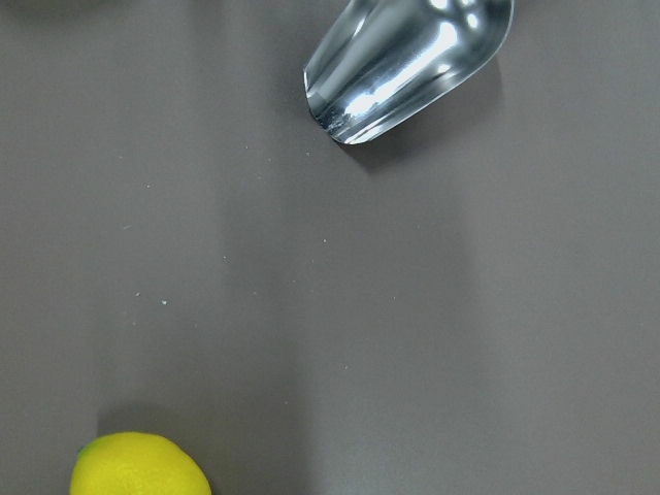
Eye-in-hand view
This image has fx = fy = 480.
How far is pixel (501, 40) from me, looking through this camera? -> 30 cm.
Need depth of pixel (457, 388) from the camera. -> 31 cm.
distance camera pixel (321, 297) -> 32 cm.
Looking at this photo, what's the depth of pixel (39, 167)? -> 34 cm.
